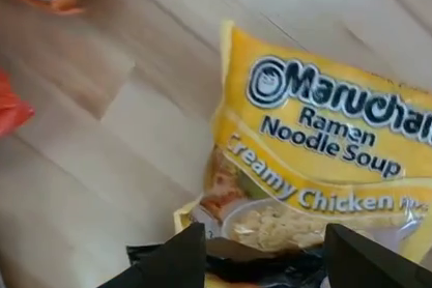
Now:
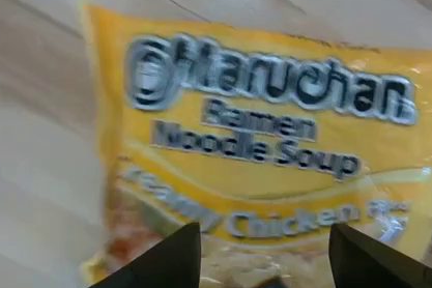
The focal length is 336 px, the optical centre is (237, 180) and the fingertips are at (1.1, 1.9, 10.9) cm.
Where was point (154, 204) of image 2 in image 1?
[249, 173]
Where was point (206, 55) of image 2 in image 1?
[309, 76]
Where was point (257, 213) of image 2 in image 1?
[321, 192]
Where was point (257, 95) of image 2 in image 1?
[339, 110]
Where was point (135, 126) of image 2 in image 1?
[249, 117]
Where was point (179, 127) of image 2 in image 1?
[280, 123]
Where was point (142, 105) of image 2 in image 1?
[258, 103]
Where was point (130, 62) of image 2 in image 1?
[256, 72]
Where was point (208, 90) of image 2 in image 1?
[306, 101]
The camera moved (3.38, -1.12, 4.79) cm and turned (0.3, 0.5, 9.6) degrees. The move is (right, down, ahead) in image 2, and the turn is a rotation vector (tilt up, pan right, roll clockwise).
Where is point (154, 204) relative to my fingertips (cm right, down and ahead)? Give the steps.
In image 1: (249, 173)
Lens distortion: small
Without the rotation = (249, 173) rotated by (-0.3, -0.5, -9.6) degrees = (245, 173)
Disparity in x = 245 - 154 = 91 px
Pixels from centre = 245 - 237 = 8 px
Depth = (focal length × move right - pixels from centre × move ahead) / disparity = (336 × 3.38 - 8 × 4.79) / 91 = (1135.68 - 38.32) / 91 = 1097.36 / 91 = 12.1 cm
Right of the camera = (x - centre x) × depth / focal length = (154 - 237) × 12.1 / 336 = -3.0 cm
Down from the camera = (y - centre y) × depth / focal length = (204 - 180) × 12.1 / 336 = 0.9 cm
Offset = (right, down, depth) - fingertips = (-3.0, 0.9, 12.1) - (1.1, 1.9, 10.9) = (-4.1, -1.0, 1.2) cm
Between the fingers? maybe
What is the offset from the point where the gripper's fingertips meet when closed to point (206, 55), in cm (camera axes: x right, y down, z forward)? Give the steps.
In image 1: (309, 76)
Lens distortion: small
Without the rotation = (309, 76) rotated by (-0.3, -0.5, -9.6) degrees = (288, 68)
Disparity in x = 288 - 206 = 82 px
Pixels from centre = 288 - 237 = 51 px
Depth = (focal length × move right - pixels from centre × move ahead) / disparity = (336 × 3.38 - 51 × 4.79) / 82 = (1135.68 - 244.29) / 82 = 891.39 / 82 = 10.9 cm
Right of the camera = (x - centre x) × depth / focal length = (206 - 237) × 10.9 / 336 = -1.0 cm
Down from the camera = (y - centre y) × depth / focal length = (55 - 180) × 10.9 / 336 = -4.1 cm
Offset = (right, down, depth) - fingertips = (-1.0, -4.1, 10.9) - (1.1, 1.9, 10.9) = (-2.1, -6.0, 0.0) cm
Between the fingers? no
